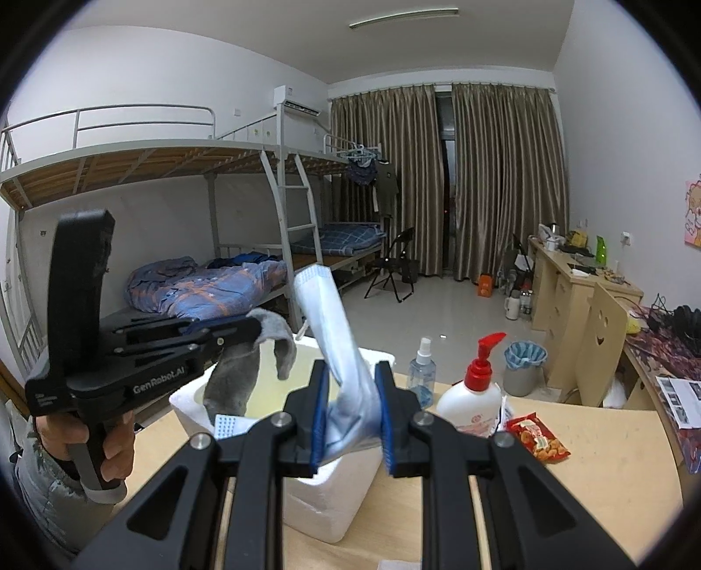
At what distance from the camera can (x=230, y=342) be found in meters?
0.17

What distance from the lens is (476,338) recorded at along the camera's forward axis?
1.98 m

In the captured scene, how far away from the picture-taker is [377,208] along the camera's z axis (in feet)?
10.44

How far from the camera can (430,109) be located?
277.2 cm

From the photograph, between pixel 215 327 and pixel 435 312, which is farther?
pixel 435 312

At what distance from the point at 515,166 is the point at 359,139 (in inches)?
85.44

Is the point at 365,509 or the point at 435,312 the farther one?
the point at 435,312

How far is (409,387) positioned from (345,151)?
2.83 meters

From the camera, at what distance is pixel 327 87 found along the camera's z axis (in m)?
3.29

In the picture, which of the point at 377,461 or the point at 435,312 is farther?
the point at 435,312

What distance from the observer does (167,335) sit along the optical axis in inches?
6.93

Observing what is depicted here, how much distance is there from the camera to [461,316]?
2369 millimetres

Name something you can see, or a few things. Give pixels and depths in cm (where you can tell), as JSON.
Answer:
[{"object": "clear spray bottle", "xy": [423, 373]}, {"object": "box", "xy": [333, 504], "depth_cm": 16.0}, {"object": "light blue face mask", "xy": [327, 316], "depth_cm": 11.6}, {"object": "wooden table", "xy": [592, 482]}]

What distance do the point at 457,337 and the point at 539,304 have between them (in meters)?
0.83

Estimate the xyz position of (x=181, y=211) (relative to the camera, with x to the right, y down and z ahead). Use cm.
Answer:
(-150.2, -77.4, 194.9)

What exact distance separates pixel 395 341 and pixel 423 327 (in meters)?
0.34

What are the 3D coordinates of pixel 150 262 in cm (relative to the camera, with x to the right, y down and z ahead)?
(-166.2, -30.0, 177.2)

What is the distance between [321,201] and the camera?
3.70 m
